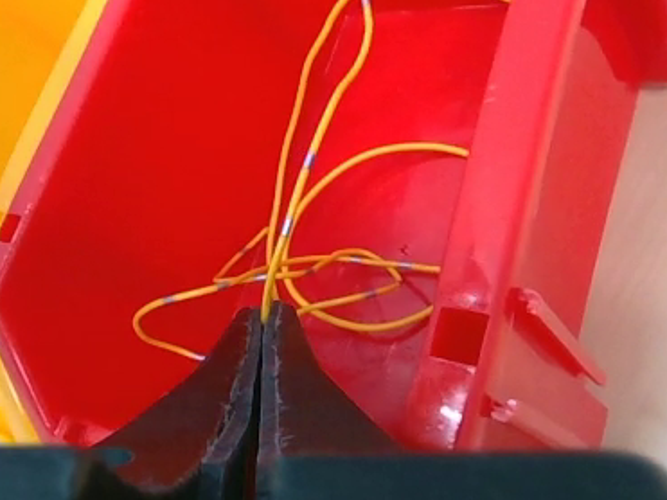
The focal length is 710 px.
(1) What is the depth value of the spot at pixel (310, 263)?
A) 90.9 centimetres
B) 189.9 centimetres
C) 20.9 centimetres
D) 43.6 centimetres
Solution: C)
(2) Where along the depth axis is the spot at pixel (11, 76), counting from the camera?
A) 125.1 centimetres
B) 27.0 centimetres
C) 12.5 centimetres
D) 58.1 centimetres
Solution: B)
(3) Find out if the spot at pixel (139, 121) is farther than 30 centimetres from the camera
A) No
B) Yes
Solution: A)
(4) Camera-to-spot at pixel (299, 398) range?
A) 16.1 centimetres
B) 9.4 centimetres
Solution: B)
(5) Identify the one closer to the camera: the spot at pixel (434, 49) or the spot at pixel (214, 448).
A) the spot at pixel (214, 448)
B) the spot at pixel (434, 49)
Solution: A)
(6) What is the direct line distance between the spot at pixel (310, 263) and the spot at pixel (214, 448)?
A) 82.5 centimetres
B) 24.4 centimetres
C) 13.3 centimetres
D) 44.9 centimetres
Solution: C)
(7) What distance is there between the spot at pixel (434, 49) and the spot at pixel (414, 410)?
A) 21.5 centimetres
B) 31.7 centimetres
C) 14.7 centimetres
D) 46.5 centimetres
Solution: C)
